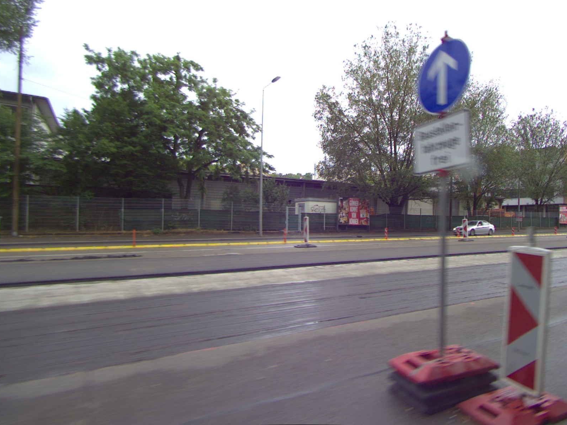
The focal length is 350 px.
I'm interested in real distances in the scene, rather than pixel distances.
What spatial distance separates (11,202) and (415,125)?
24.6 metres

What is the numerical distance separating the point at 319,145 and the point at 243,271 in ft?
116

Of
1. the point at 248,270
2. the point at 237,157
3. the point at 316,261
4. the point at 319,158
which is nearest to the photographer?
the point at 248,270

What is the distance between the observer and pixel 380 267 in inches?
377

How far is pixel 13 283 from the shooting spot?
693cm

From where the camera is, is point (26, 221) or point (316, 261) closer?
point (316, 261)

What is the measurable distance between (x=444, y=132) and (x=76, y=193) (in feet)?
81.7

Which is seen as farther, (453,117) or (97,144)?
(97,144)

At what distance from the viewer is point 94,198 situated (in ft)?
83.3

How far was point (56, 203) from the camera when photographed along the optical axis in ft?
75.3

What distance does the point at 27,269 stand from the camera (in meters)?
7.84

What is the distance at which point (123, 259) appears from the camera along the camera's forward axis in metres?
9.41

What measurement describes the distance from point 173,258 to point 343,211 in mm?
24154

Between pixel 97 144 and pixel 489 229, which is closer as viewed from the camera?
pixel 97 144

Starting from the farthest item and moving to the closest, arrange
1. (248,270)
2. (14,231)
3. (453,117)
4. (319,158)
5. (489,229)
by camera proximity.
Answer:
1. (319,158)
2. (489,229)
3. (14,231)
4. (248,270)
5. (453,117)

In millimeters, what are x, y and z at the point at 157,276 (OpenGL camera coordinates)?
(-2766, -1354, -7901)

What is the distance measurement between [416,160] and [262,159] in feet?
79.6

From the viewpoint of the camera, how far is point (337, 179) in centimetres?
3511

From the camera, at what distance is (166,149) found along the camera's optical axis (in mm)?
27784

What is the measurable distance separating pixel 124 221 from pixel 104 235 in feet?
9.14

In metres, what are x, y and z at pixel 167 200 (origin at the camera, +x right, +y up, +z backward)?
(-8.79, 0.89, -27.28)

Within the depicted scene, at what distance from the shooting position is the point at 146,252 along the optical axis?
11319 mm

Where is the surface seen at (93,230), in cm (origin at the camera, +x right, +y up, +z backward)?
(-1213, -110, -2310)
